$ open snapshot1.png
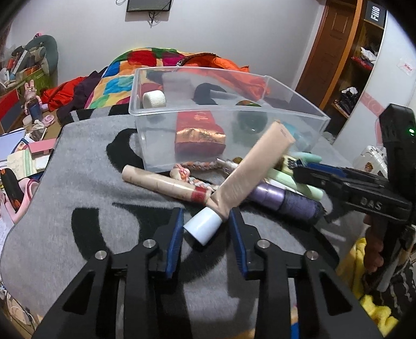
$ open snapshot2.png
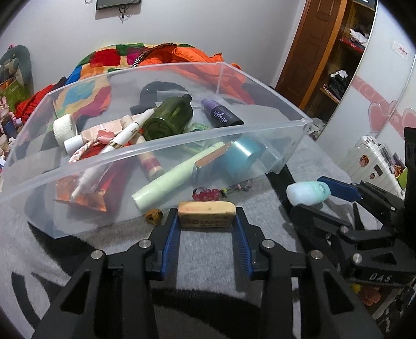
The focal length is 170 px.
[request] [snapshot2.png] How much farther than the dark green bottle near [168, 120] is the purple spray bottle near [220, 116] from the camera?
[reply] The purple spray bottle near [220, 116] is farther by 0.049 m.
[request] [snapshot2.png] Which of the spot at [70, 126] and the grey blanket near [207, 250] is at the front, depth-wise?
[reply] The grey blanket near [207, 250] is closest.
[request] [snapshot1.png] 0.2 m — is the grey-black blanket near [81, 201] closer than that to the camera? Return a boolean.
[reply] true
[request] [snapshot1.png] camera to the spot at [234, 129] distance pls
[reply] I'd estimate 0.155 m.
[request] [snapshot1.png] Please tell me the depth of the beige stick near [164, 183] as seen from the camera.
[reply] It's about 0.139 m away.
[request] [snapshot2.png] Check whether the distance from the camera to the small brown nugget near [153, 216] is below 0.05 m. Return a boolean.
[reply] false
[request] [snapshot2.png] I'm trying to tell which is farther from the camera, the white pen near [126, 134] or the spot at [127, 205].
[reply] Probably the white pen near [126, 134].
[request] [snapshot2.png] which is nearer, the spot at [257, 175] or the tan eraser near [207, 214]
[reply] Closer: the tan eraser near [207, 214]
